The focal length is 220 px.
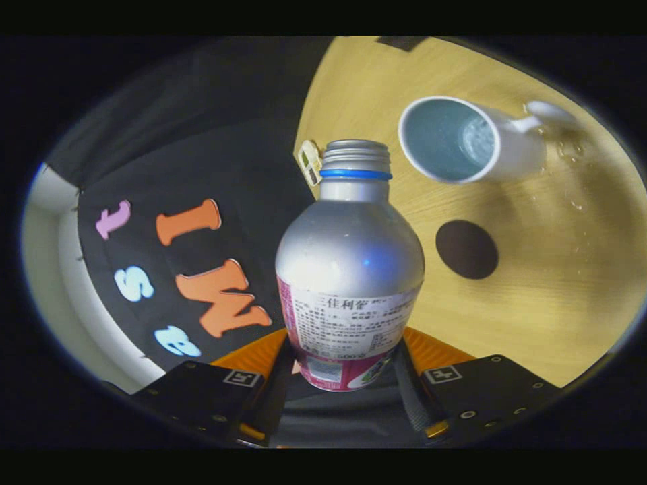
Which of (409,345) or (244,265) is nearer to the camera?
(409,345)

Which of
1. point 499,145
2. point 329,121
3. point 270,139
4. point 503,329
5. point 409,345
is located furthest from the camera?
point 270,139

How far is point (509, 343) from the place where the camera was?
14.3cm

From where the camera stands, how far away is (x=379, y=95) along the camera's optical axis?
0.605 feet

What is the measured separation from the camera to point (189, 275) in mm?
615

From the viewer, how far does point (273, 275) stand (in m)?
0.692

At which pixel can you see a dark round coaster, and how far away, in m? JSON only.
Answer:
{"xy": [466, 249], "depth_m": 0.182}

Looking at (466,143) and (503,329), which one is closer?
(466,143)

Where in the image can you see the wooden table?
(558, 289)

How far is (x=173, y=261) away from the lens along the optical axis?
1.951 ft

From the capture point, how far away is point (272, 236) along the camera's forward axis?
0.677 meters

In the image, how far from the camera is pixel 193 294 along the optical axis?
623mm

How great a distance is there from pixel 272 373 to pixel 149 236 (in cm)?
73.2

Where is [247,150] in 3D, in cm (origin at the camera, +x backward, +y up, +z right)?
(-61.8, 33.6, -24.3)

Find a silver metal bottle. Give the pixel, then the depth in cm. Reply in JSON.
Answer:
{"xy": [350, 256], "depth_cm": 7.5}

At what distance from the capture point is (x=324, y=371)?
4.16 inches

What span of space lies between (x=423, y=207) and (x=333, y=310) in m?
0.187

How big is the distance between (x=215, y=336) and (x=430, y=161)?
832mm

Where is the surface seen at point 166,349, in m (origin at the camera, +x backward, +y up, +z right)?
(-0.601, -0.471, -0.627)

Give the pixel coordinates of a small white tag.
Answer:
(309, 162)

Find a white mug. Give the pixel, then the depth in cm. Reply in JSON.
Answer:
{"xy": [470, 141], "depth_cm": 10.5}

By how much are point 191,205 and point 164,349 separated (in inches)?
25.40
